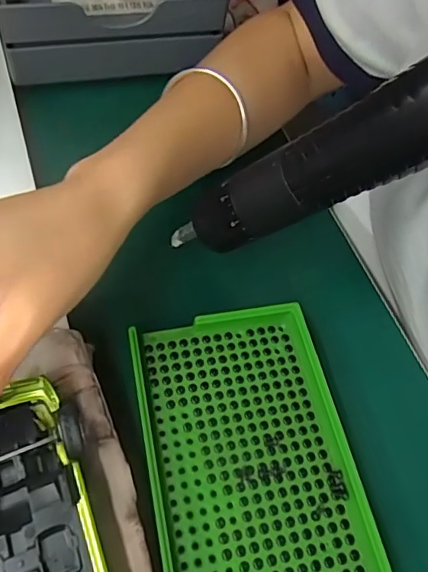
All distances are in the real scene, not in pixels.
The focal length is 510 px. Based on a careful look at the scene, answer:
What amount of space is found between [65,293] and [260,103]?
196 millimetres

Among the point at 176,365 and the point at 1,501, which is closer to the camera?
the point at 1,501

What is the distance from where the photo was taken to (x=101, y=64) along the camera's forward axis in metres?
0.36

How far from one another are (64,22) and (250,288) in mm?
208

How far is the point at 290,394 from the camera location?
0.26m

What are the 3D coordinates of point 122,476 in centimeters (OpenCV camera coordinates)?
(-3.7, 7.6, 21.1)

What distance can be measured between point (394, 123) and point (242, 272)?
0.13 m

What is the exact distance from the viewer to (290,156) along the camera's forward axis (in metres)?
0.22

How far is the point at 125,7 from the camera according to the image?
0.35m

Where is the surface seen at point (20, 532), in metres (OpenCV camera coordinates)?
(-0.068, 0.086, 0.186)

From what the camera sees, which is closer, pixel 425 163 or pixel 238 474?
pixel 425 163

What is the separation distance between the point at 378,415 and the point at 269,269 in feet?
0.33

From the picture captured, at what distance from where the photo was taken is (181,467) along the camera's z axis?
0.773 feet

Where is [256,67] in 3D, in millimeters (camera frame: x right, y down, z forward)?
(26, -135, 310)

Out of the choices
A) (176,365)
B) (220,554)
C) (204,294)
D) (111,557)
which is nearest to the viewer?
(111,557)

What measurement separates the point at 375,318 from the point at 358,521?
0.11 m

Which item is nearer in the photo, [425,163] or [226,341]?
[425,163]

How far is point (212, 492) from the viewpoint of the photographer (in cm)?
23.2

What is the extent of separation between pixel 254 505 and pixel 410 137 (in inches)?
6.56

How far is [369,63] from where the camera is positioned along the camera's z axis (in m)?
0.28

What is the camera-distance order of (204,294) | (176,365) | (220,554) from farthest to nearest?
(204,294) → (176,365) → (220,554)

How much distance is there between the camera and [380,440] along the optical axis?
282 mm

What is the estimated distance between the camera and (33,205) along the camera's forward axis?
20.4cm
